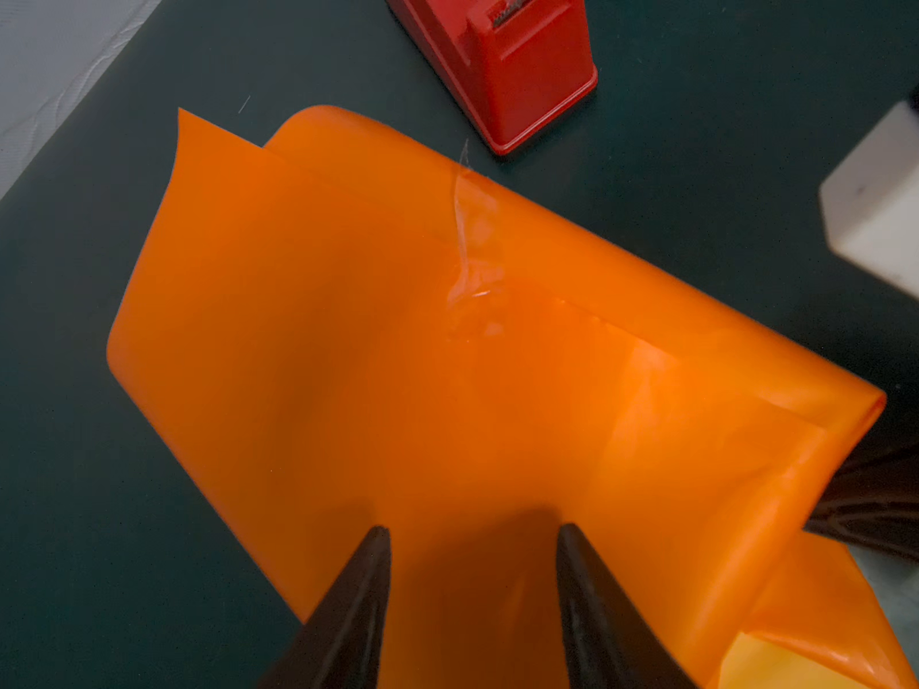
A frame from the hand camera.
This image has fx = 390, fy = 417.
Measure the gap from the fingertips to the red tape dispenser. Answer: 17 cm
